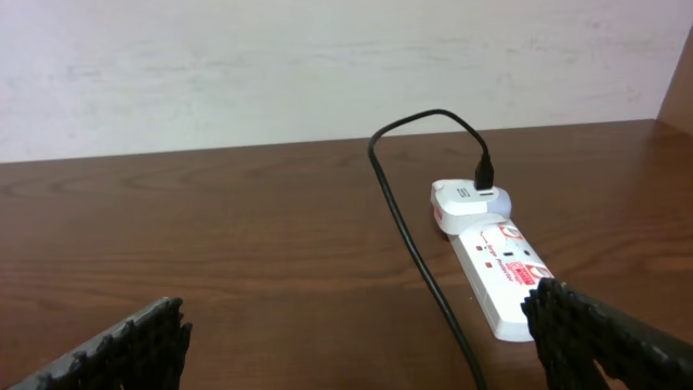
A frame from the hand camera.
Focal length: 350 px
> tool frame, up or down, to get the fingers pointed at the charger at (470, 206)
Down.
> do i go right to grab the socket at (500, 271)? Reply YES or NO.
YES.
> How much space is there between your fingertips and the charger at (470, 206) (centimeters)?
26.7 cm.
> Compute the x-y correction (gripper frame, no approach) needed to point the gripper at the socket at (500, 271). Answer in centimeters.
Right by 13.2 cm / down by 11.2 cm.
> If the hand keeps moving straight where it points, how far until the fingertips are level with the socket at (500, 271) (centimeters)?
17.1 cm.
